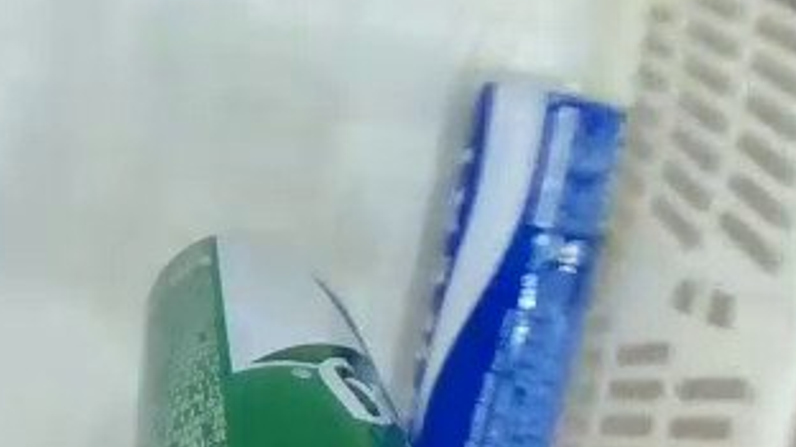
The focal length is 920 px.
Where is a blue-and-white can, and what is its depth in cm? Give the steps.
Location: (519, 284)
Endpoints: (443, 266), (585, 299)
Apparent span = sqrt((585 - 443)**2 + (299 - 266)**2) = 146 px
Physical span ~ 4.8 cm
Depth = focal length * physical span / apparent span = 920 * 4.8 / 146 = 30.2 cm
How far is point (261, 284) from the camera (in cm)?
19.5
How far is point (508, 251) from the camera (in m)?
0.285
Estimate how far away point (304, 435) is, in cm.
13.3
